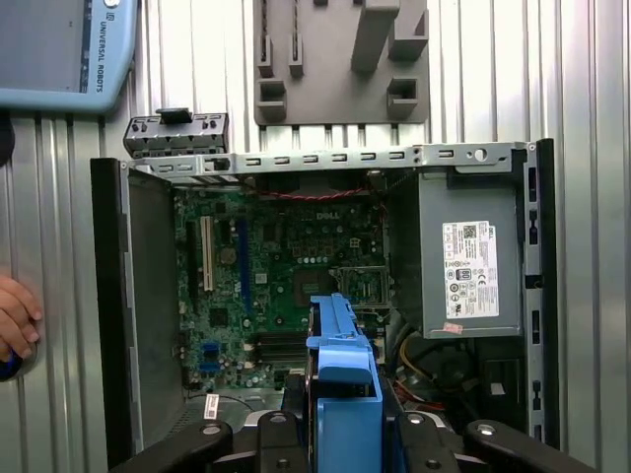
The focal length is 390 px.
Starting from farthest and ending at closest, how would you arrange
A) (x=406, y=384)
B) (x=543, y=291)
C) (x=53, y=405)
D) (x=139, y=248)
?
(x=53, y=405)
(x=406, y=384)
(x=139, y=248)
(x=543, y=291)

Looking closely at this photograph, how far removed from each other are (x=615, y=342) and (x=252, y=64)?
1.830 feet

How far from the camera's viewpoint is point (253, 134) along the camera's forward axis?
0.47 meters

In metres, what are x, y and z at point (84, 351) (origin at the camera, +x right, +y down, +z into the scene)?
(-0.290, 0.138, 0.485)

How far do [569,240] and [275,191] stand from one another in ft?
1.24

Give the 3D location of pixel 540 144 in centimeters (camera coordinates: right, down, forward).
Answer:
(17.3, -7.5, 29.7)

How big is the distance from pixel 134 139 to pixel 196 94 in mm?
163

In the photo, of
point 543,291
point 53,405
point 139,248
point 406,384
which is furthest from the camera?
point 53,405

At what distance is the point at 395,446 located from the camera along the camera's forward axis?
0.11 meters

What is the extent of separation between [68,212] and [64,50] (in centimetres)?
18.7

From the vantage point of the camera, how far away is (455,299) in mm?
314

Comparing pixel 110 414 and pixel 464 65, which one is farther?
pixel 464 65

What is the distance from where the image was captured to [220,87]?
47.4 cm

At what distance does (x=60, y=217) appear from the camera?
480mm

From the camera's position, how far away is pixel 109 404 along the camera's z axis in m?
0.30

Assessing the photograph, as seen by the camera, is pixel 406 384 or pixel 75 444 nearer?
pixel 406 384

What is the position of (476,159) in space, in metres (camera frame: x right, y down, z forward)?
(0.123, -0.063, 0.297)

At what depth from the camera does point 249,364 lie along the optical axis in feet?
1.45

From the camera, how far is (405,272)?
372 mm

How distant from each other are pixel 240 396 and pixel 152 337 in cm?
14.4

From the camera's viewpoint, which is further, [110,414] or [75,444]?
[75,444]

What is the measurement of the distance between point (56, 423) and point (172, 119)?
41.9 cm

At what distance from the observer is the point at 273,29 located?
45.8 cm
